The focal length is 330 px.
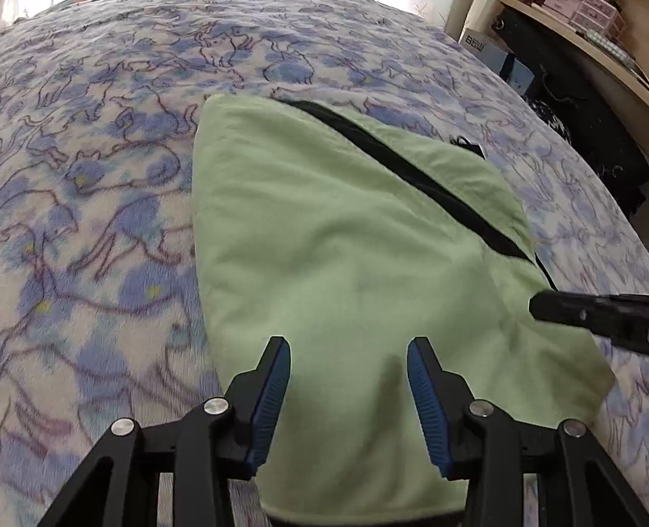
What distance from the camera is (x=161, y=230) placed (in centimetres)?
21.1

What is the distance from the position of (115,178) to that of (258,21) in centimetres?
42.3

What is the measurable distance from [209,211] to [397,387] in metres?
0.14

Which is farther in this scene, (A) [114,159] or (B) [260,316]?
(A) [114,159]

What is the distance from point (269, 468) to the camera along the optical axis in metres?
0.11

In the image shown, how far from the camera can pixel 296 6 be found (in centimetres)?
57.9

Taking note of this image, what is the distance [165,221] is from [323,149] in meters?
0.13

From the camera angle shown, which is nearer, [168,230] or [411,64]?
[168,230]

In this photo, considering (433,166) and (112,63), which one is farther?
(112,63)

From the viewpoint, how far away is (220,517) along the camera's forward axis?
4.5cm

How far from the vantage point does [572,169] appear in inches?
16.45

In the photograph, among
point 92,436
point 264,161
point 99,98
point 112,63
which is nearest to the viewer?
point 92,436

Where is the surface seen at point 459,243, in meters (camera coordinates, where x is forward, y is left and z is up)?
(0.223, -0.098, 0.015)

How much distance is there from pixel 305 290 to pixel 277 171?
0.271ft

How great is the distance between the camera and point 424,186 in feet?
0.85

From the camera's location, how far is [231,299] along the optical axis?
15.3 cm

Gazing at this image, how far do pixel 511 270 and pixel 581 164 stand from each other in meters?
0.44

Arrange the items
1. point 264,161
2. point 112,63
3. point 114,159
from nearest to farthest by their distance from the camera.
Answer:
point 264,161
point 114,159
point 112,63

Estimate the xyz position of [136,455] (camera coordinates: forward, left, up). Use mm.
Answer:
(58, 46, -46)

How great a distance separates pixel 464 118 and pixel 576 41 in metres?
0.71

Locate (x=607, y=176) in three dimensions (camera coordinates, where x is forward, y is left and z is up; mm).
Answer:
(655, -822, 259)

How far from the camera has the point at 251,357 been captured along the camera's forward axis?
0.450 ft

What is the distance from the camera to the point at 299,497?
0.11m
